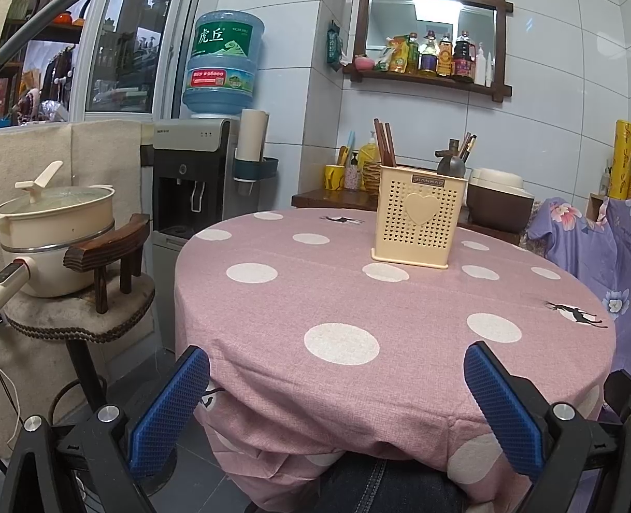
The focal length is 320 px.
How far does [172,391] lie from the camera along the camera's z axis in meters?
0.08

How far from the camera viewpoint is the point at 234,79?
0.93 meters

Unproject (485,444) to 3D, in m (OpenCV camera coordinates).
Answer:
(0.137, 0.156, 0.200)

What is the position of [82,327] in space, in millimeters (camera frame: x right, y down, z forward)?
(-417, 125, 443)

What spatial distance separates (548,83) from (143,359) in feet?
7.26

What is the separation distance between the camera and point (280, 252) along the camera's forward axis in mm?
523

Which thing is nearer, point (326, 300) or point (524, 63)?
point (326, 300)

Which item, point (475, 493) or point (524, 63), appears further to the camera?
point (524, 63)

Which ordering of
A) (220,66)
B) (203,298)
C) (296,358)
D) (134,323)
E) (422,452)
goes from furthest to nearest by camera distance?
(220,66), (134,323), (203,298), (296,358), (422,452)

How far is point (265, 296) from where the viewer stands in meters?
0.37

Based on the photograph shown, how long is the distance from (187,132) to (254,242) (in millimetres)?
616

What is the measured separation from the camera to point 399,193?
48.1 centimetres

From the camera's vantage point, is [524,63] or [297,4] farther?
[524,63]

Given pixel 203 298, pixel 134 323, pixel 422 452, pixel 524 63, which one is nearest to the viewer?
pixel 422 452

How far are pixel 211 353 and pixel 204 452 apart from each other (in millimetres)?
821

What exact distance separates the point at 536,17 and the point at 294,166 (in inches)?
55.46

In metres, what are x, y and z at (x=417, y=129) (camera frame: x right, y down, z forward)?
(0.458, -0.580, 1.319)

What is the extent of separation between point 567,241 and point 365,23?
1292 mm

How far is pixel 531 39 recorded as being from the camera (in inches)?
38.02

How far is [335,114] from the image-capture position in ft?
4.48

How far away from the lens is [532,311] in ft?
1.21

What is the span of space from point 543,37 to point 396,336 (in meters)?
1.62

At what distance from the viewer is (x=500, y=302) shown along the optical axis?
39.5cm
